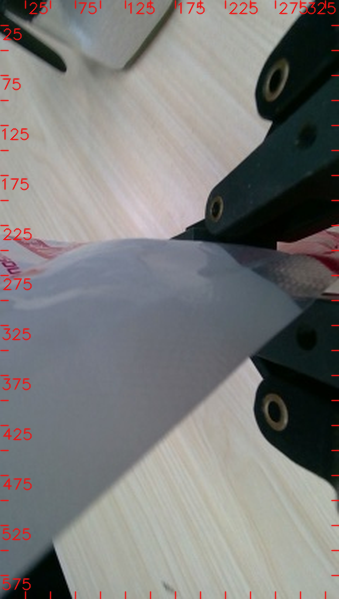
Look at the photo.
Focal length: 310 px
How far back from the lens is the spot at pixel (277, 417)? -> ~6.2 cm
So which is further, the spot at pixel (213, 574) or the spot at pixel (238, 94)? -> the spot at pixel (213, 574)
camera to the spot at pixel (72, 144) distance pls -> ~27.0 cm
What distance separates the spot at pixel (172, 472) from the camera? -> ~23.0 cm
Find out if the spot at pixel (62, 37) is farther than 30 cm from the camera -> no
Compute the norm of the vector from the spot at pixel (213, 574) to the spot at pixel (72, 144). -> ~35.4 cm
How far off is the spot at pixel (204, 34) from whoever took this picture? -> ~17.4 cm
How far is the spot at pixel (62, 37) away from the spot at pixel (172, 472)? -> ~30.1 cm
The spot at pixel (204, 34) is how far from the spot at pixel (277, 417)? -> ~20.8 cm
